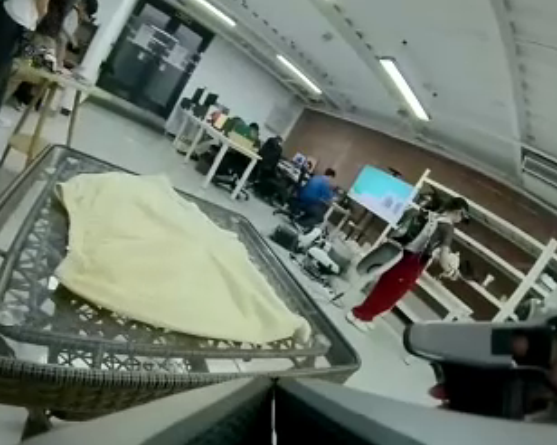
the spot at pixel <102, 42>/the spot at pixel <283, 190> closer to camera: The spot at pixel <102, 42>.
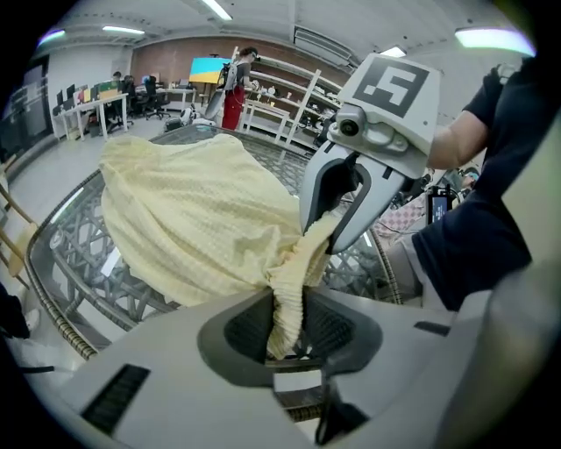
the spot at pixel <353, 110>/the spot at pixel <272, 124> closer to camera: The spot at pixel <353, 110>.
